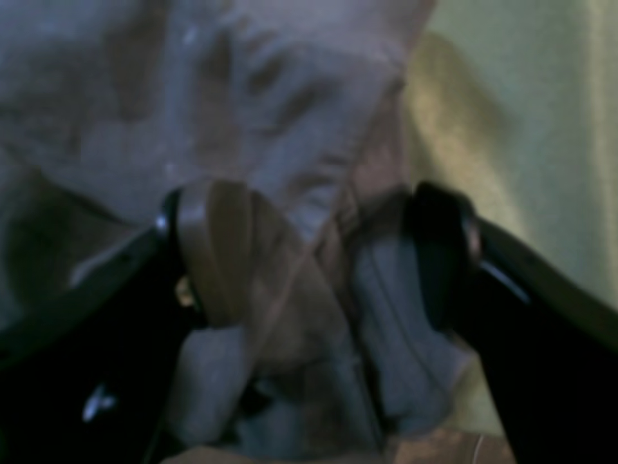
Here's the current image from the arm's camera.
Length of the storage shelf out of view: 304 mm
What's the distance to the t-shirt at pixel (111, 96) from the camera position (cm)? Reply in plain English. From the lens, the t-shirt at pixel (111, 96) is about 9.9 centimeters away.
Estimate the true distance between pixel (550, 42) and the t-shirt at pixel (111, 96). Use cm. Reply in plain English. The Euclidean distance from pixel (550, 42) to the t-shirt at pixel (111, 96) measures 12.9 centimeters.
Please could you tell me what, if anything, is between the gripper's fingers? Folded grey fabric
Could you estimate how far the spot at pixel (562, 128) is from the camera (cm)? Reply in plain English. The distance from the camera to the spot at pixel (562, 128) is 10.5 centimeters.
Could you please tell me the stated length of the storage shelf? 304 mm
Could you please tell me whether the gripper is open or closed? The gripper is open.
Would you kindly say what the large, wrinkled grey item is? It is a piece of crumpled fabric, possibly a garment.
